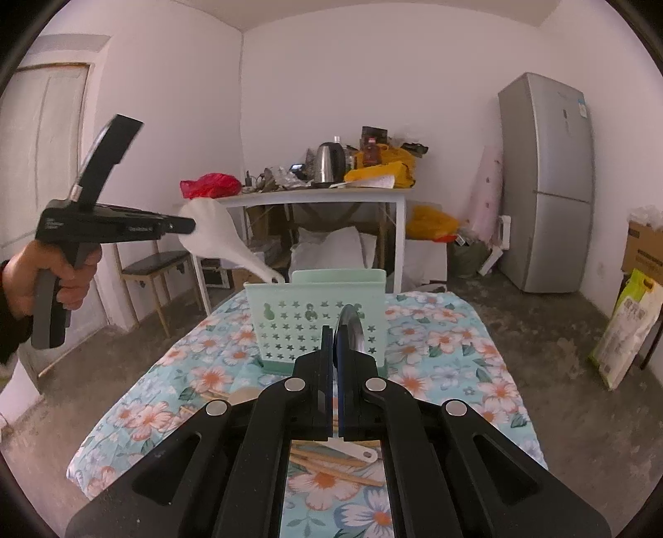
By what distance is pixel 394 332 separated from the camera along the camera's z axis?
42.4 cm

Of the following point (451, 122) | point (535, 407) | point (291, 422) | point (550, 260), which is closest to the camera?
point (291, 422)

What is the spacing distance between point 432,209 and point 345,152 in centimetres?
122.8

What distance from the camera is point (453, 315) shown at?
46.9cm

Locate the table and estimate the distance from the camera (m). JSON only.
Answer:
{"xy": [477, 360], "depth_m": 0.343}

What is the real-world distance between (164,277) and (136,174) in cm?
77.2

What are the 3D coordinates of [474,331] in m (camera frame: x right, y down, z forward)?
(0.250, 0.110, 0.414)

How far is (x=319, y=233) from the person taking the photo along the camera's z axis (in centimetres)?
163.1

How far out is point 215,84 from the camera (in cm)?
170.6

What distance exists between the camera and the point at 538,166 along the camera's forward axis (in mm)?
1168

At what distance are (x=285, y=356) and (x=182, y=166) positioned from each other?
1965mm

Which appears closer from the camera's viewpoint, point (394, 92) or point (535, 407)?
point (535, 407)

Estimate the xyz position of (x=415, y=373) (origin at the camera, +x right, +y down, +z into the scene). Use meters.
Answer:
(0.106, 0.141, 0.322)

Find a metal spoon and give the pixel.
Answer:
(352, 331)

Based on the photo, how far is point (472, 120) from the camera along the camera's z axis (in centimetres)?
165.6

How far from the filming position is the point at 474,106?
160.1cm

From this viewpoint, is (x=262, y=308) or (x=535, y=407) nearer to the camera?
(x=262, y=308)

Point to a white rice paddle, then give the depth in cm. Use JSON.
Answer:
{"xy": [220, 244], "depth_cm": 26.6}

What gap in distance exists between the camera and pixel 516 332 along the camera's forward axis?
44.14 inches

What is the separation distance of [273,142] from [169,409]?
2.422m

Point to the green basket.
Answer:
(315, 327)
